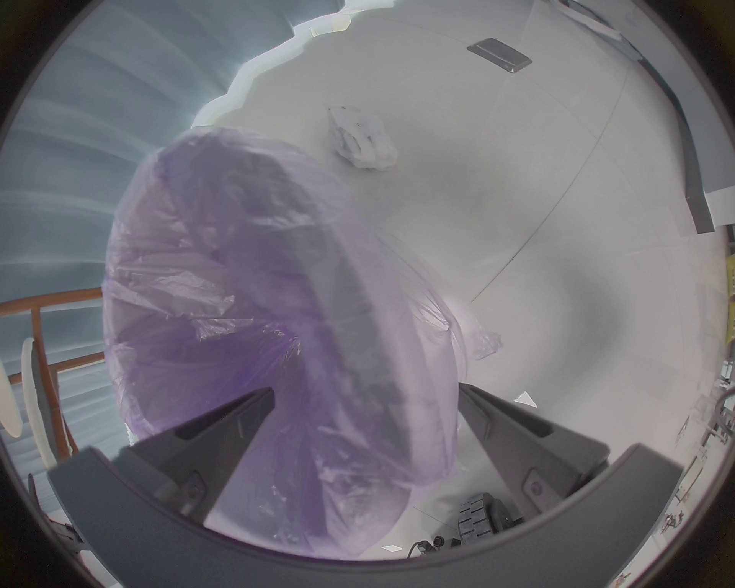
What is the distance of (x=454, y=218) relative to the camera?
251mm

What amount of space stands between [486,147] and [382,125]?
0.163 metres

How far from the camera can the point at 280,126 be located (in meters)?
0.301

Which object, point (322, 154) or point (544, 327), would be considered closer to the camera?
point (544, 327)

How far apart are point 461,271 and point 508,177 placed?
6.55 inches

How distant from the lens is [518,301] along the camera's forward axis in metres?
0.233

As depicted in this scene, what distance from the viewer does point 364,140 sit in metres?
0.209

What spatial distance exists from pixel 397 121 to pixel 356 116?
0.095 metres

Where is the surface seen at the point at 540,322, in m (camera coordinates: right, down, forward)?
(0.249, 0.040, 0.225)

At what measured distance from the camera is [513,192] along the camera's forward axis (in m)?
0.228

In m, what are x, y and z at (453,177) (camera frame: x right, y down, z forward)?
(0.125, -0.168, 0.247)

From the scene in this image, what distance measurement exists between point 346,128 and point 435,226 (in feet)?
0.557

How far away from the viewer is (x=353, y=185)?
0.277 m

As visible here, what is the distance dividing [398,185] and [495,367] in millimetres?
298

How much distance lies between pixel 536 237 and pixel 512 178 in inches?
3.72

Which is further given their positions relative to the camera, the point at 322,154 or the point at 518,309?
the point at 322,154

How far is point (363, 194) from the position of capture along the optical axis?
10.84 inches

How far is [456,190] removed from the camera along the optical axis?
0.811 feet

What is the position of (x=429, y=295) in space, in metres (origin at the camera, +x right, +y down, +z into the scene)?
(0.086, 0.002, 0.262)

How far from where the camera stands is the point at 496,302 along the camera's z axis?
242 mm
